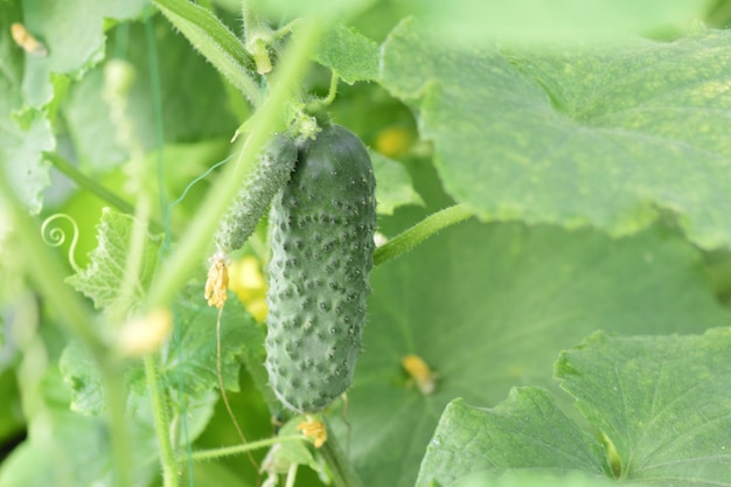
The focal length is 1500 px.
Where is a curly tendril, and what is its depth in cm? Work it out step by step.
Position in the image: (61, 236)
Edges: (49, 216), (81, 270)
Size in pixels = √((81 − 49)² + (270 − 216)²) = 63 px
Physical size ≈ 2.7 cm
Depth = focal length × physical size / size in pixels = 1500 × 2.7 / 63 = 64.3 cm
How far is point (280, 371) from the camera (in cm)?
46.0
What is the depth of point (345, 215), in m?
0.44
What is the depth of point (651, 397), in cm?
46.7
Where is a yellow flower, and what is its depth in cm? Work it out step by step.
Position in the image: (249, 286)
Edges: (241, 259), (262, 321)
Size in pixels = √((262 − 241)² + (321 − 259)²) = 65 px
Physical size ≈ 2.6 cm
Depth = focal length × physical size / size in pixels = 1500 × 2.6 / 65 = 60.0 cm
